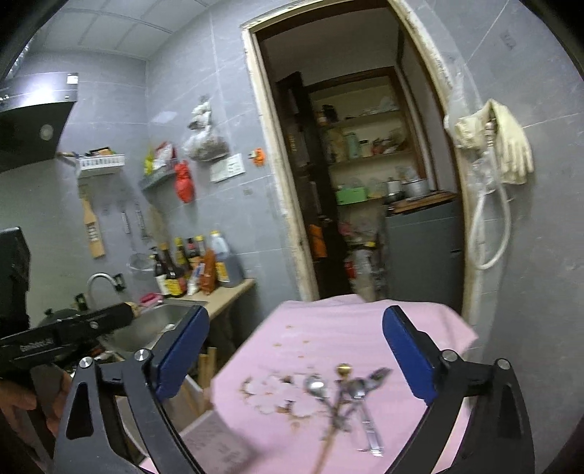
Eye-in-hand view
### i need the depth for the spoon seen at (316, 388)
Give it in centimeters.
34.5 centimeters.

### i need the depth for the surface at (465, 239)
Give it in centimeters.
69.0 centimeters.

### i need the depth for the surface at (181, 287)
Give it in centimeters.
95.1 centimeters.

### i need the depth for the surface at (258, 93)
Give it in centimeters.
76.1 centimeters.

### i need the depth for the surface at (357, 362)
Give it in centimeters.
38.4 centimeters.

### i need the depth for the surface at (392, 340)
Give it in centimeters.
9.4 centimeters.

